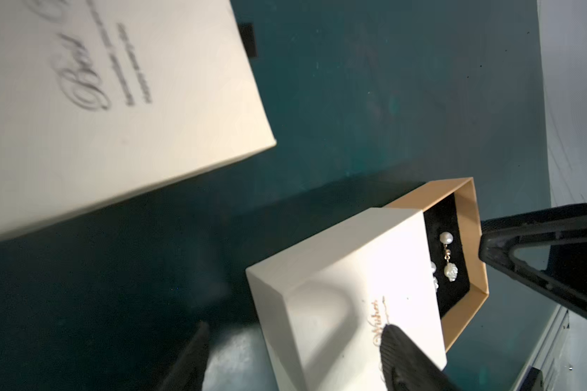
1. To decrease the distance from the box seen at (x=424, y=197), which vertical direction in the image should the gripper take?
Up.
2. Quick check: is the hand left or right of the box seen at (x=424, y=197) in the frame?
Left.
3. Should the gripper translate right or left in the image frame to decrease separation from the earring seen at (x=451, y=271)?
Right.
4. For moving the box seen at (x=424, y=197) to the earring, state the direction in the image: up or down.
Down.
